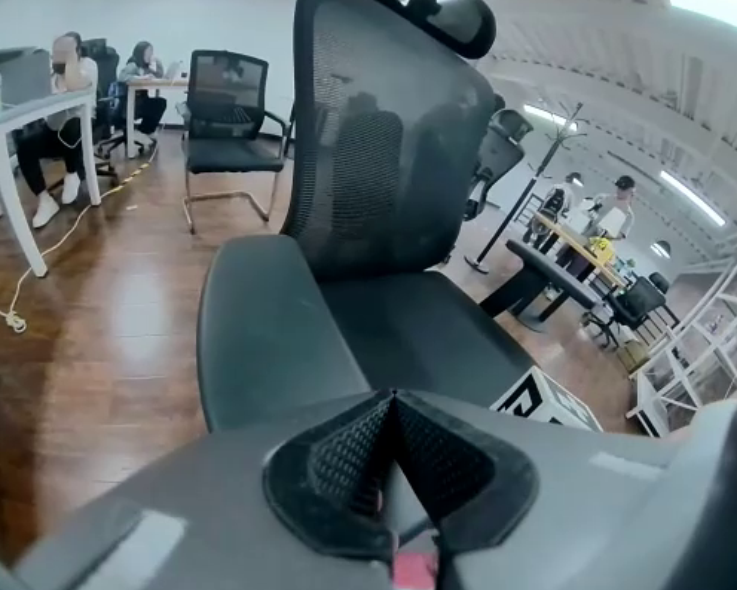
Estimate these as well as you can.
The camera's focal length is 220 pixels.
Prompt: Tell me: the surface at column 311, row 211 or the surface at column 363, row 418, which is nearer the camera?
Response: Weighing the surface at column 311, row 211 against the surface at column 363, row 418 for camera distance, the nearer is the surface at column 363, row 418.

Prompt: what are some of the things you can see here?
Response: office chairs, desks, people, a coat rack, ceiling lights

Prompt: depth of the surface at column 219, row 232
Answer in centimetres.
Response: Relative to the camera, the surface at column 219, row 232 sits at a depth of 115.0 cm.

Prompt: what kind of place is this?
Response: it looks like an office or workshop space with a shiny brown wood-look floor.

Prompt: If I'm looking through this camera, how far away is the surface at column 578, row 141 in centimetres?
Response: The surface at column 578, row 141 lies at roughly 265.0 cm from the camera.

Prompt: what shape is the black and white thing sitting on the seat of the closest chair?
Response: it looks like a cube or box with flat sides and sharp corners.

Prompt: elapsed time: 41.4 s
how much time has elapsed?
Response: 41.4 seconds have elapsed.

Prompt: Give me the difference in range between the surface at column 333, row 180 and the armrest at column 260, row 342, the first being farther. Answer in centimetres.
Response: In this image, the surface at column 333, row 180 is behind the armrest at column 260, row 342 by roughly 22.2 cm.

